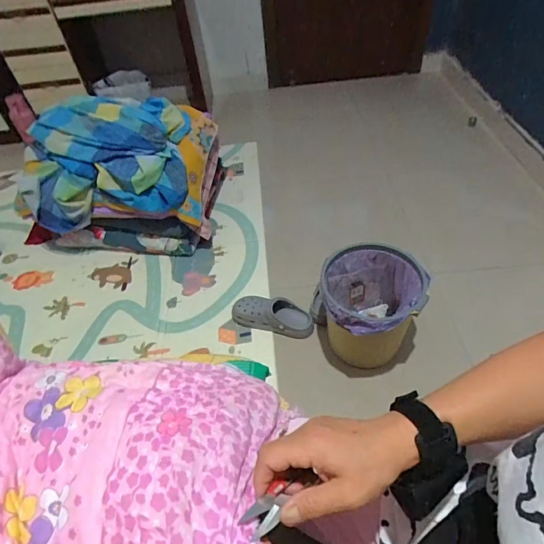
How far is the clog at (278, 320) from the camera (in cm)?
120.6
